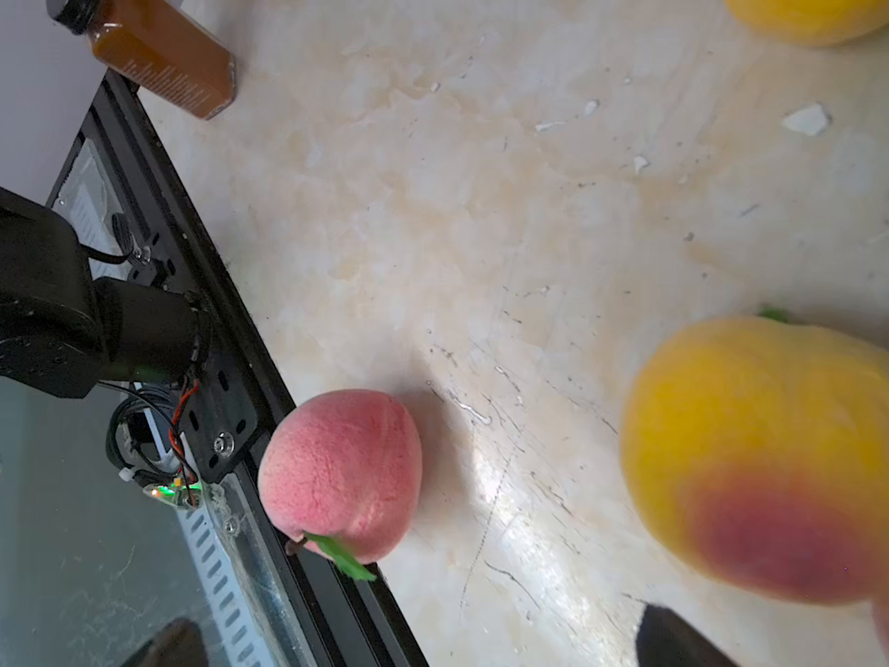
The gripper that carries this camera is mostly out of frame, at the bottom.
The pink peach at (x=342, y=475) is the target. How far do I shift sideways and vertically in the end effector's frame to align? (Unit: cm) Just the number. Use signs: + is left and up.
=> [3.3, -3.0]
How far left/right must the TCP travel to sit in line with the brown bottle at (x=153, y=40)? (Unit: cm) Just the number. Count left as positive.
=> 18.1
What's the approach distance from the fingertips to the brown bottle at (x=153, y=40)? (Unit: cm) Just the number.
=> 30.5
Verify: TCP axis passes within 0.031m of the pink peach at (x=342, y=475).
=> No.
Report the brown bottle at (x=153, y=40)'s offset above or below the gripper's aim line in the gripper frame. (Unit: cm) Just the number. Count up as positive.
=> 13.7
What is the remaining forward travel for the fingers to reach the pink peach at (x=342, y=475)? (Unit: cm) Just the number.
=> 9.0
